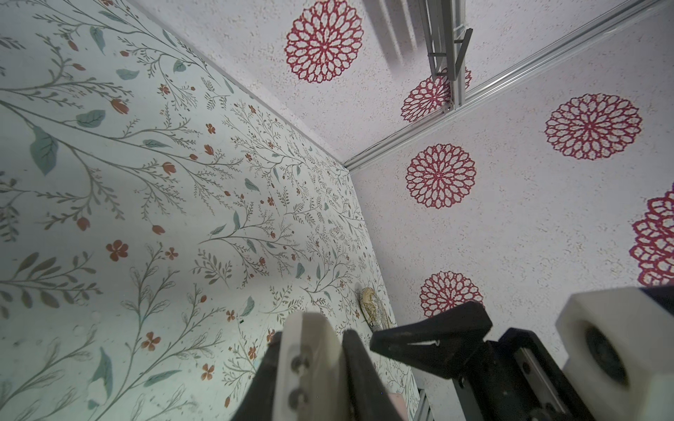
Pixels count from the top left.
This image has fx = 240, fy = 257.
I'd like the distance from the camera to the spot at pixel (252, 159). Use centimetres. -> About 42.1 centimetres.
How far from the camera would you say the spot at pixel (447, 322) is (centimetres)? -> About 16.2 centimetres.
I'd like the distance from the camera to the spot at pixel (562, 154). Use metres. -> About 0.632 metres.
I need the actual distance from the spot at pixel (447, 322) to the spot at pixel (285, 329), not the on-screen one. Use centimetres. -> About 13.7 centimetres.
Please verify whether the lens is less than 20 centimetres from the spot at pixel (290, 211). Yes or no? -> No.
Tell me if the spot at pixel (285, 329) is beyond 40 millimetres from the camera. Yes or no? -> Yes.
